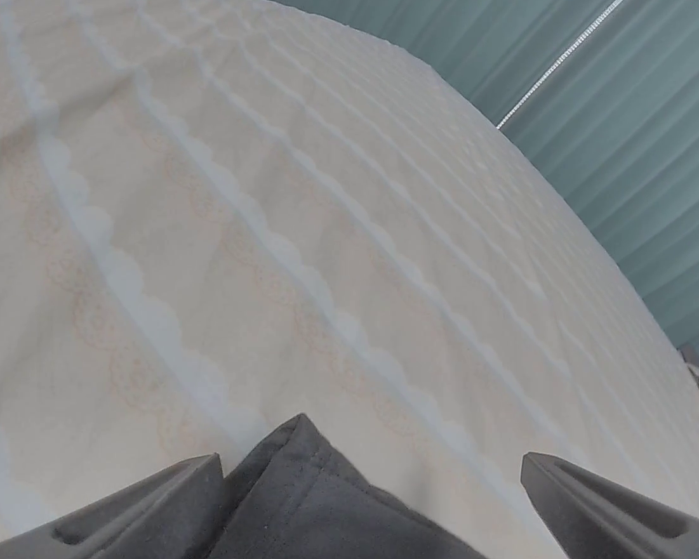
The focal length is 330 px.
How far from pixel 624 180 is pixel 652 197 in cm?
13.7

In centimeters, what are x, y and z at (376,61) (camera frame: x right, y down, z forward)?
(4.9, -44.7, 60.6)

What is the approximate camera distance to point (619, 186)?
3.452ft

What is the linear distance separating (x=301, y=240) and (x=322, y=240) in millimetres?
16

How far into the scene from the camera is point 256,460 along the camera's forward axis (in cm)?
10.6

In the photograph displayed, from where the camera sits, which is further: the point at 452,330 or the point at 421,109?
the point at 421,109

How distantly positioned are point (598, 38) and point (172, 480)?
1597 millimetres

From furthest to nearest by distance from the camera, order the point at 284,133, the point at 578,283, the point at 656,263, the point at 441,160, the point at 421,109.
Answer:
the point at 656,263 → the point at 421,109 → the point at 578,283 → the point at 441,160 → the point at 284,133

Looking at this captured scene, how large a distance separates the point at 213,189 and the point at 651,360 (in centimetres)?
83.4

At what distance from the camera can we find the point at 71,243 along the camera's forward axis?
11.9cm

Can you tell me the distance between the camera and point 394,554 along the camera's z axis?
103 mm

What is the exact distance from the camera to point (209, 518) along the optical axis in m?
0.08

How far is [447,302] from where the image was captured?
232mm

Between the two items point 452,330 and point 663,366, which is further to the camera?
point 663,366

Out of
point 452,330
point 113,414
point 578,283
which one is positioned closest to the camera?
point 113,414

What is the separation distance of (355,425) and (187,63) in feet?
1.04

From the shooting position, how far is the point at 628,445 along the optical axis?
26.6 cm

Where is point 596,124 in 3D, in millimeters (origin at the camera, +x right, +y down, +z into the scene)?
(949, -625, 1018)

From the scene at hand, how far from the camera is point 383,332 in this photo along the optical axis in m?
0.18

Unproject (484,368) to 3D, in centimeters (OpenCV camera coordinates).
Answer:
(9.3, 6.1, 21.0)

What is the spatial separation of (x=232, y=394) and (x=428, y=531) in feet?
0.33

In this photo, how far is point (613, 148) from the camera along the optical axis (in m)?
1.01

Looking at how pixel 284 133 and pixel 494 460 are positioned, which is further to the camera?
pixel 284 133
